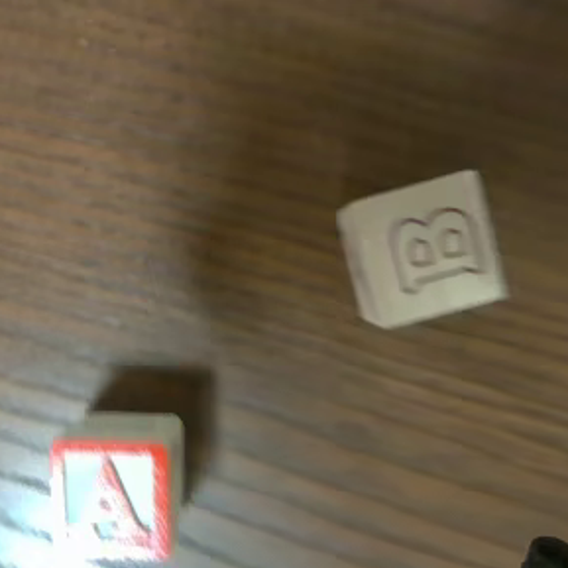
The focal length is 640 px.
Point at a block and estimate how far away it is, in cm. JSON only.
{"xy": [417, 232], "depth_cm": 14.7}
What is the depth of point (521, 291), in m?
0.176
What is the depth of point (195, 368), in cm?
18.4
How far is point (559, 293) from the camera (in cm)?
17.6
